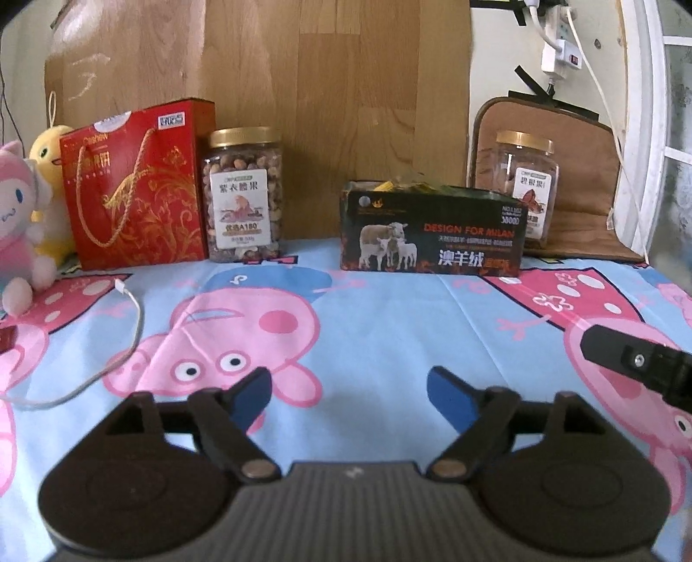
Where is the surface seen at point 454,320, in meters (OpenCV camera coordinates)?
(0.080, 0.019, 0.246)

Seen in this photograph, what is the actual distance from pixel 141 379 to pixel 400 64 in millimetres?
493

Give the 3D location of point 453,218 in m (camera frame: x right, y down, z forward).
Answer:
(0.100, -0.078, 0.305)

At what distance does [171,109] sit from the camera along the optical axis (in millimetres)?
266

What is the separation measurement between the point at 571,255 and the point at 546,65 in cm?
33.0

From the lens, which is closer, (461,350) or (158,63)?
(461,350)

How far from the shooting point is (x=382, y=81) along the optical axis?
39.3 cm

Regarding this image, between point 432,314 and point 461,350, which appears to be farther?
point 432,314

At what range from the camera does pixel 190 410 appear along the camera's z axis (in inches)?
3.13

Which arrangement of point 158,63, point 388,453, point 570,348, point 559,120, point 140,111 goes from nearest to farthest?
1. point 388,453
2. point 570,348
3. point 140,111
4. point 158,63
5. point 559,120

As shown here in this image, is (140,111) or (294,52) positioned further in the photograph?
(294,52)

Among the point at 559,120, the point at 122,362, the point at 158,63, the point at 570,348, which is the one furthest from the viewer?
the point at 559,120

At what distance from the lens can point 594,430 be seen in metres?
0.064

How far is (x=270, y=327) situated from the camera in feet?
0.772

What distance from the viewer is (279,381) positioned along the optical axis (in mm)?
185

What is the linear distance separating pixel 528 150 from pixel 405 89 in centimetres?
19.9

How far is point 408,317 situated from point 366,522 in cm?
21.2

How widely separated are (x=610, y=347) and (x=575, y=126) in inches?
21.38

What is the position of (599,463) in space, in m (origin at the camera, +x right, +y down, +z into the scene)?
(0.055, 0.037, 0.049)

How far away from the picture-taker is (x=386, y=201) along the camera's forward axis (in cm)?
30.1

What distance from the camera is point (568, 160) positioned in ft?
1.484

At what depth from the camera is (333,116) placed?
41.5 cm

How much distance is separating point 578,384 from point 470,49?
489 mm
